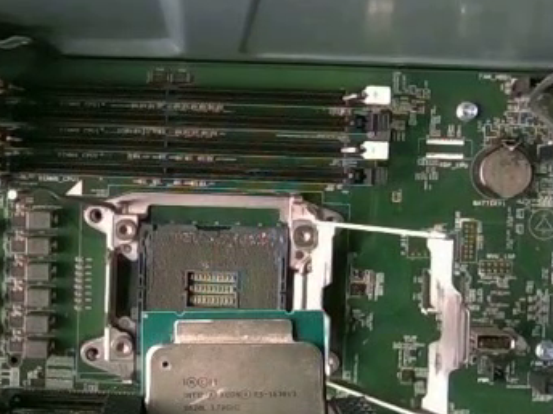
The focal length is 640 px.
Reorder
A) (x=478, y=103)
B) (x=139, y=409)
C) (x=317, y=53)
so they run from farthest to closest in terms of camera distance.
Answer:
(x=478, y=103)
(x=317, y=53)
(x=139, y=409)

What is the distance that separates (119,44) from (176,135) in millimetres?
42

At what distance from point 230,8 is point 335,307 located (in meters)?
0.132

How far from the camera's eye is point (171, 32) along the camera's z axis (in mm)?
211

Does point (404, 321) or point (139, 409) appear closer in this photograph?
point (139, 409)

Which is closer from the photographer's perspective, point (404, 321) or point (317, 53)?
point (317, 53)

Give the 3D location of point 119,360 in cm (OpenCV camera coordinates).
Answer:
(-6.3, 6.1, 25.1)

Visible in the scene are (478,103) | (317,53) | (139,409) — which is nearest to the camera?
(139,409)

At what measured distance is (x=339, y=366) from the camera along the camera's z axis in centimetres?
26.2

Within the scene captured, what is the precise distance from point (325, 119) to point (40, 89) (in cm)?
11.4

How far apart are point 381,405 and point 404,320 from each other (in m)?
0.035

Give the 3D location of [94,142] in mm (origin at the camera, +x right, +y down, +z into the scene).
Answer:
(-73, -26, 248)

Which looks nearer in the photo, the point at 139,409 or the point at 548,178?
the point at 139,409

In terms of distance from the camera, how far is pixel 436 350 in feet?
0.696

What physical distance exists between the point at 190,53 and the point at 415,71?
90 mm

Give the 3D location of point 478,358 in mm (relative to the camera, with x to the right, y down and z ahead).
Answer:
(80, 60, 268)

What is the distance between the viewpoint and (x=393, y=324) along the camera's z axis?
0.264 m

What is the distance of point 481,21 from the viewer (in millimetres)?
188

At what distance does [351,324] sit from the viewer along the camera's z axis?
26.2cm

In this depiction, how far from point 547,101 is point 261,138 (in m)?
0.115

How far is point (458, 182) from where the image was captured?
264mm

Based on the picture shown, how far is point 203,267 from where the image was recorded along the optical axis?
0.829ft

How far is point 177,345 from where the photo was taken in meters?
0.154
